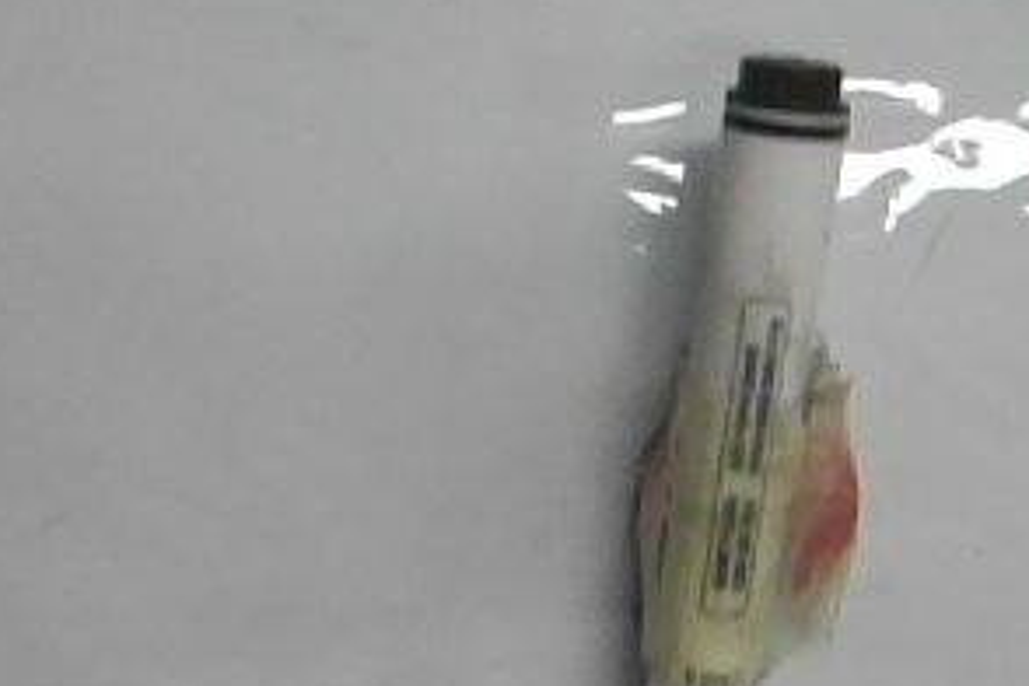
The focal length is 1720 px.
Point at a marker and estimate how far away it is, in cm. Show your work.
Pixel: (750, 467)
Endpoints: (637, 531), (851, 536)
Size in pixels = √((851 − 637)² + (536 − 531)²) = 214 px
Actual size ≈ 2.9 cm
Distance = focal length × actual size / size in pixels = 1720 × 2.9 / 214 = 23.3 cm
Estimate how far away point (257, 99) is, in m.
0.228
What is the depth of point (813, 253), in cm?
20.9
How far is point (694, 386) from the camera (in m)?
0.219
